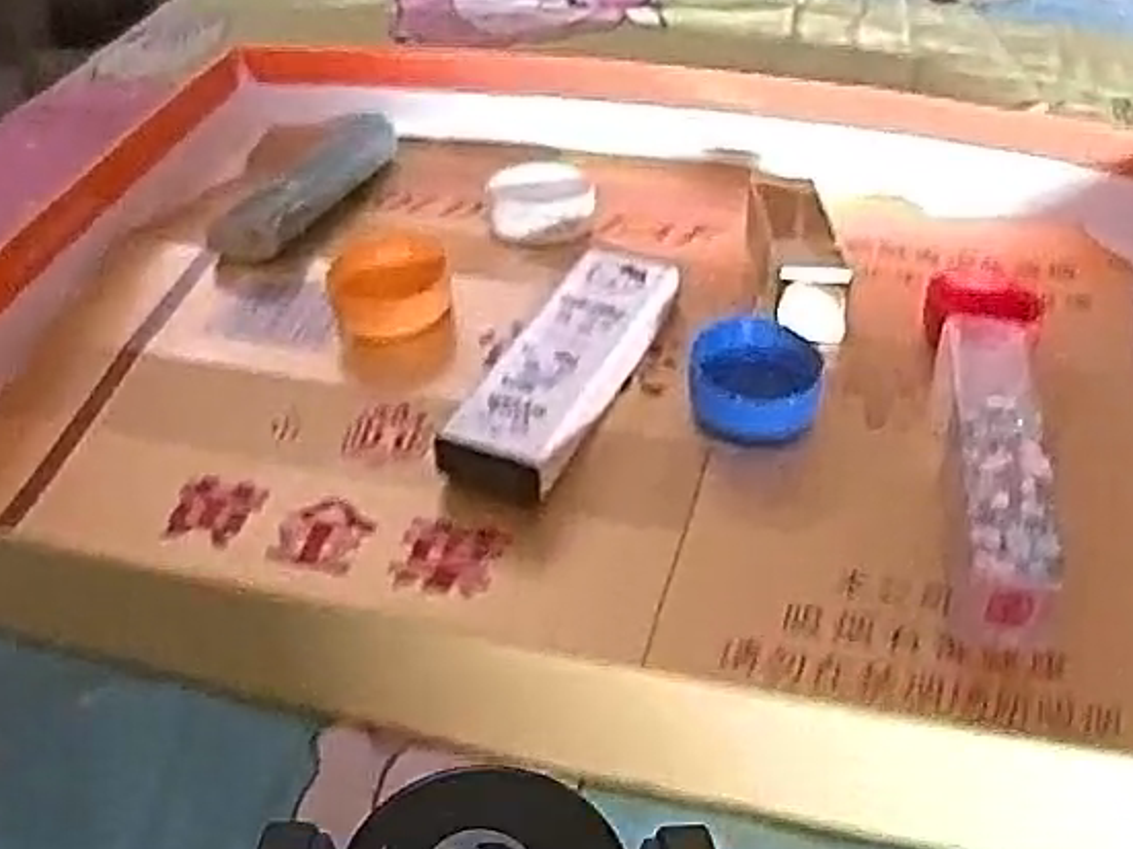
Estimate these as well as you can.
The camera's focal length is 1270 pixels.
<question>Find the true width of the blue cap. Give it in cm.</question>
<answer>around 3.1 cm</answer>
